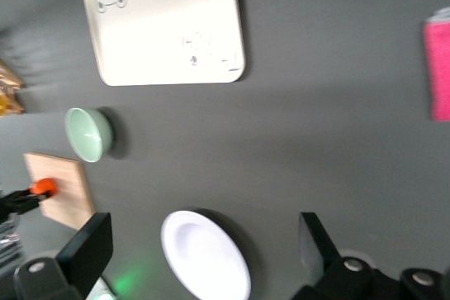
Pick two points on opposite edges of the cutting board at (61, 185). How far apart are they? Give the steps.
Real size ~ 25.2 cm
Endpoints: (52, 156), (74, 228)
Size in the image = sqrt((74 - 52)**2 + (228 - 156)**2) = 75 px
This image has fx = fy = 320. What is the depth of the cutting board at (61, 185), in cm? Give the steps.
Distance from the camera = focal length * real size / size in the image = 320 * 25.2 / 75 = 107.5 cm
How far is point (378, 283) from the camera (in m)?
0.10
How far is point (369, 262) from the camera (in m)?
0.47
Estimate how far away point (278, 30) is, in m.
0.45
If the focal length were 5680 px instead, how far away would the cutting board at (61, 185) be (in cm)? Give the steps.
Distance from the camera = focal length * real size / size in the image = 5680 * 25.2 / 75 = 1908.5 cm
